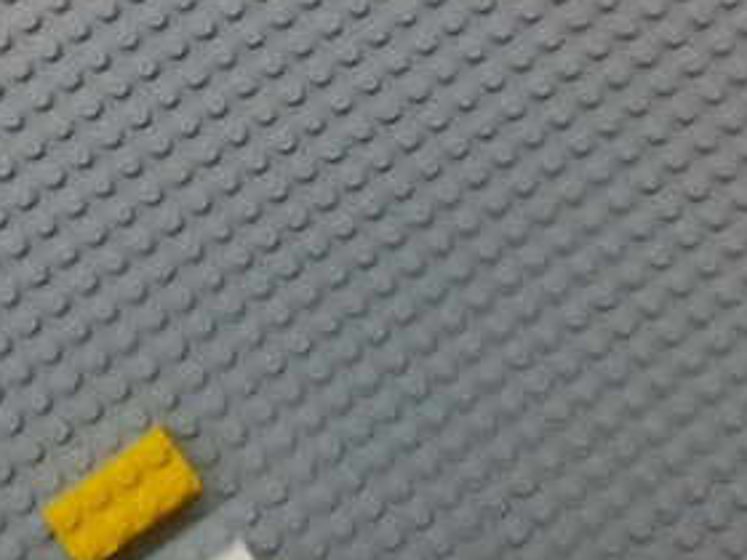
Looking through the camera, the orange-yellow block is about 26.6 cm away.
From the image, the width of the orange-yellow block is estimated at 1.6 cm.
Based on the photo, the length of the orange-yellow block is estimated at 3.2 cm.
